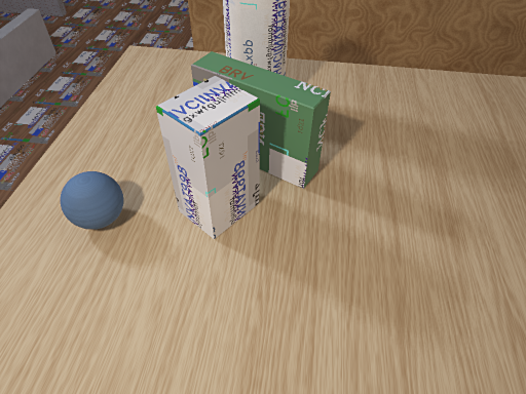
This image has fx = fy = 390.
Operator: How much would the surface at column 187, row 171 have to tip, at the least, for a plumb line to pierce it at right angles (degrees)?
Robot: approximately 90°
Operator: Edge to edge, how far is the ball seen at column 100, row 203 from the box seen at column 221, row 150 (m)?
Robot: approximately 0.036 metres
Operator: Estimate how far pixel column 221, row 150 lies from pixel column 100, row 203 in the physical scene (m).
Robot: approximately 0.091 metres
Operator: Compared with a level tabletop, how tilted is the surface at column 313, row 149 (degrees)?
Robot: approximately 90°
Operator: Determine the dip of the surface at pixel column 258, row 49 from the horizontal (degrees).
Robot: approximately 90°
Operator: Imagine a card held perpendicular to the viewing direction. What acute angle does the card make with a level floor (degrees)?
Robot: approximately 43°
